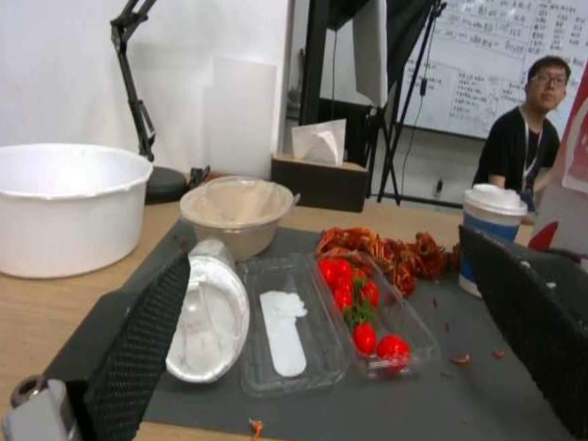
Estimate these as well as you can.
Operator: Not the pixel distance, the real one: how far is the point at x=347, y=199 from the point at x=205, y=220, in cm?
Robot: The point at x=347, y=199 and the point at x=205, y=220 sit about 42 centimetres from each other.
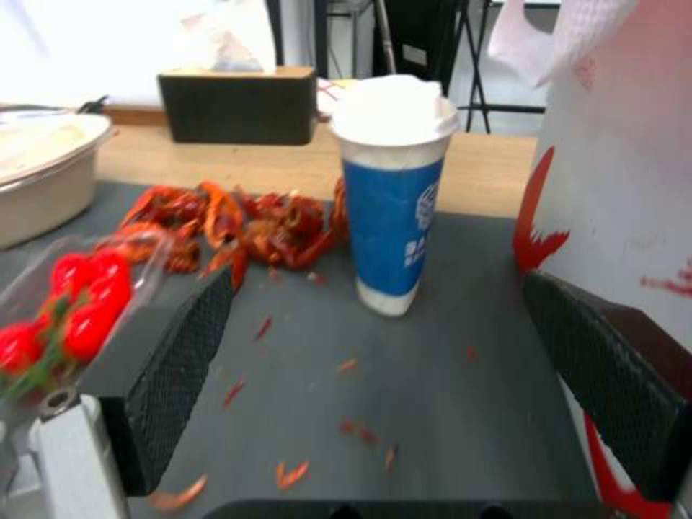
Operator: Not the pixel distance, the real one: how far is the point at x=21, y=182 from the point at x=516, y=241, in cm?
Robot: The point at x=21, y=182 and the point at x=516, y=241 sit about 45 centimetres from each other.
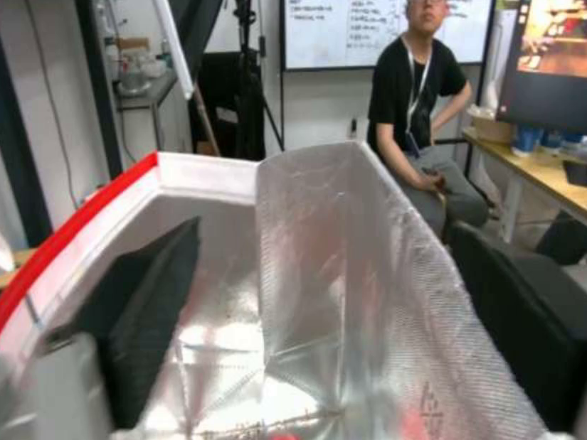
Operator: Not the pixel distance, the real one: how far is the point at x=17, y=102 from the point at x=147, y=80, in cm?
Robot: The point at x=17, y=102 and the point at x=147, y=80 sit about 115 centimetres from each other.
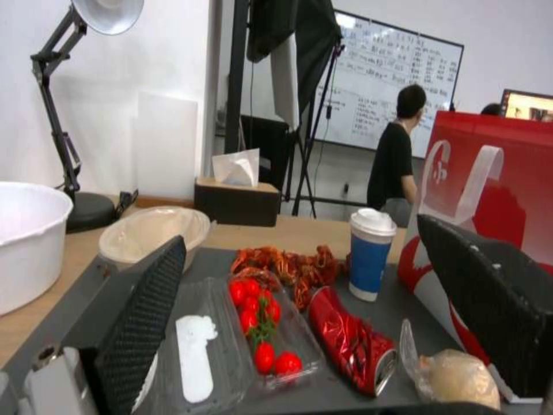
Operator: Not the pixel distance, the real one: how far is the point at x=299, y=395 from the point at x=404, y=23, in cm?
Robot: The point at x=299, y=395 and the point at x=404, y=23 sit about 317 centimetres from each other.
